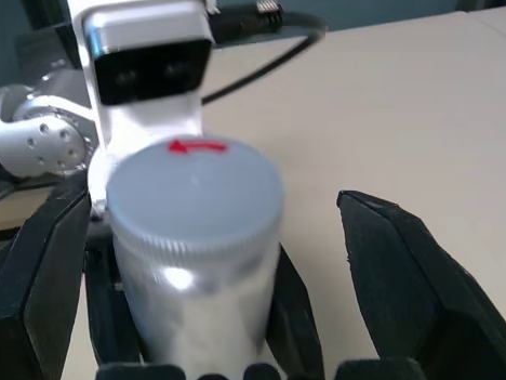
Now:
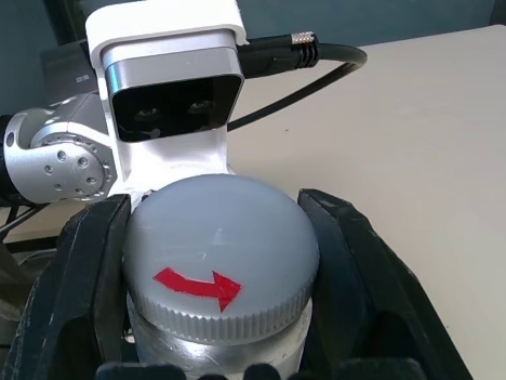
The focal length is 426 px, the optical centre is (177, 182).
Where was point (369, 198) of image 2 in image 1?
[337, 176]
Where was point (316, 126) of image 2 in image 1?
[288, 108]
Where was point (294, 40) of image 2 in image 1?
[260, 8]
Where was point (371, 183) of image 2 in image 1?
[339, 161]
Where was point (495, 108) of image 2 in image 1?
[456, 91]
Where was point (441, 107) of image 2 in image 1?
[406, 90]
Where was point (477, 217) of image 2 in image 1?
[437, 191]
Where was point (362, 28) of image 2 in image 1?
[334, 16]
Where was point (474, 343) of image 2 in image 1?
hidden
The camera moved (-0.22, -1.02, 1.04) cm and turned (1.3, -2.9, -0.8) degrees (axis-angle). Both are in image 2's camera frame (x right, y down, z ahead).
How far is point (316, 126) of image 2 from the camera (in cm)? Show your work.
Match in image 1: (288, 108)
Lens distortion: small
Corrected for the turn = (288, 108) rotated by (-1.3, 2.9, 0.8) degrees = (312, 119)
Parallax in y = 119 - 126 = -7 px, too small to triangulate
Estimated depth ~ 53.7 cm
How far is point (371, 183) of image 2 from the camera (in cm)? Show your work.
Match in image 1: (339, 161)
Lens distortion: small
Corrected for the turn = (339, 161) rotated by (-1.3, 2.9, 0.8) degrees = (364, 173)
Parallax in y = 173 - 183 = -10 px
Pixels from centre = 173 - 182 = -9 px
Depth = (focal length * move down - pixels from centre * move ahead) / parallax = (426 * (-1.02) - (-9) * 1.04) / (-10) = (-434.52 - (-9.36)) / (-10) = -425.16 / (-10) = 42.5 cm
